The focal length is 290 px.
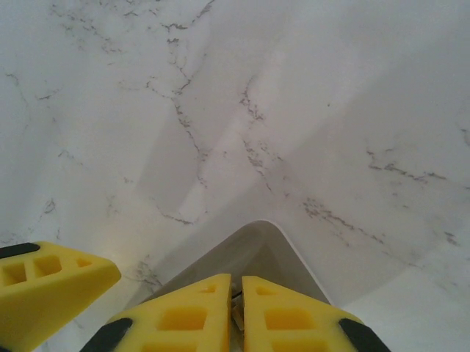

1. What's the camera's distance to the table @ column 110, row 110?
about 159 mm
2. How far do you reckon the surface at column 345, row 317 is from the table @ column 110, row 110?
about 150 mm
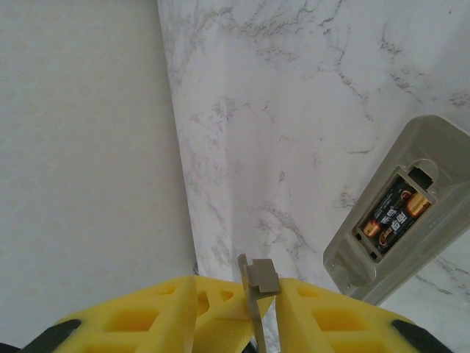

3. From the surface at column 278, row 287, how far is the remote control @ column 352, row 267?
about 116 mm
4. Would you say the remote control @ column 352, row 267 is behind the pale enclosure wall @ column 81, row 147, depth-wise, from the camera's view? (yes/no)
no
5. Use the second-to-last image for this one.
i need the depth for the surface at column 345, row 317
about 64 mm
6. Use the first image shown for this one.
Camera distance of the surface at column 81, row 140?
about 171 mm
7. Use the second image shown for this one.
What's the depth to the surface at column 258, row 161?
about 328 mm
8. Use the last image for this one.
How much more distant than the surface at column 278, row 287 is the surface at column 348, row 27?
about 96 mm
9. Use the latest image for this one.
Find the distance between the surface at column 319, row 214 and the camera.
about 240 mm
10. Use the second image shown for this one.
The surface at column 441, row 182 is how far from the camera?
about 123 mm
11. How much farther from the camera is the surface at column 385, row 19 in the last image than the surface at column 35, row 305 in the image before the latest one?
34 mm
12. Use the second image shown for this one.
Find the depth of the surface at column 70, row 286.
about 673 mm
